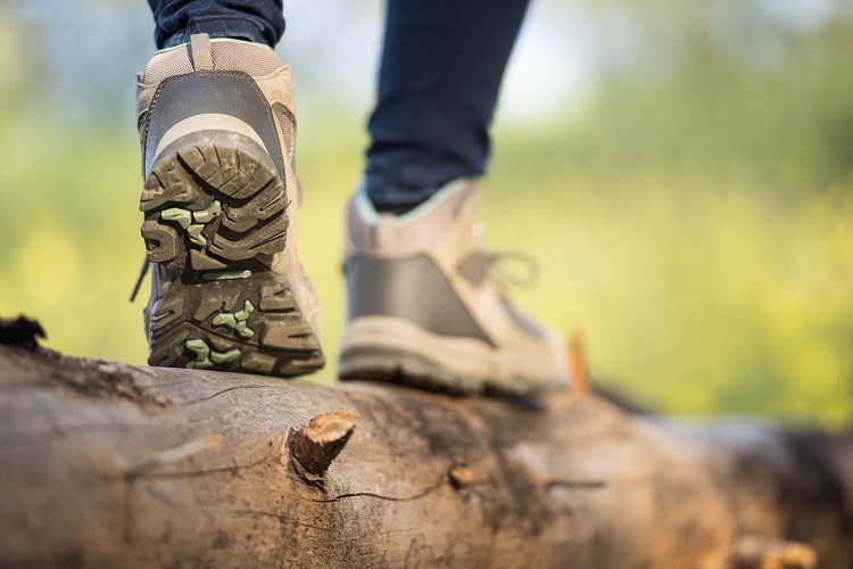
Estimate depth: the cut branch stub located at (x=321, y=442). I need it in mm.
Maybe 732 millimetres.

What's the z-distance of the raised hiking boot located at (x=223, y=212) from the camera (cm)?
Roughly 77.2 centimetres.

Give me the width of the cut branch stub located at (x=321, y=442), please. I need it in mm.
24 millimetres, roughly.

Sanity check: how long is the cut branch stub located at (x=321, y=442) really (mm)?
It measures roughly 44 millimetres.

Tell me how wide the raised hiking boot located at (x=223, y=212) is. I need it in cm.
Something like 8.9 centimetres.

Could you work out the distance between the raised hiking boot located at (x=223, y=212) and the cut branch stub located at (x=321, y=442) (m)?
It's about 0.145 metres.

